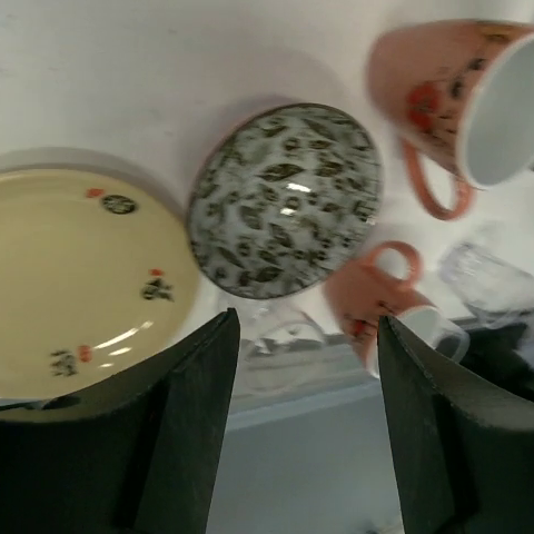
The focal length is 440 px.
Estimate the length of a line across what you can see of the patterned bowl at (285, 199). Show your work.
True size ≈ 11.5 cm
Edge pixels: (200, 268), (367, 134)
Size in the image = √((367 − 200)² + (268 − 134)²) = 214 px
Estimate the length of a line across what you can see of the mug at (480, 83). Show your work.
True size ≈ 9.0 cm
Edge pixels: (451, 21), (521, 170)
Size in the image = √((521 − 451)² + (170 − 21)²) = 165 px
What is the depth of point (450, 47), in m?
0.213
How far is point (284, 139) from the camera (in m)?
0.260
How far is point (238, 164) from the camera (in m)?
0.259
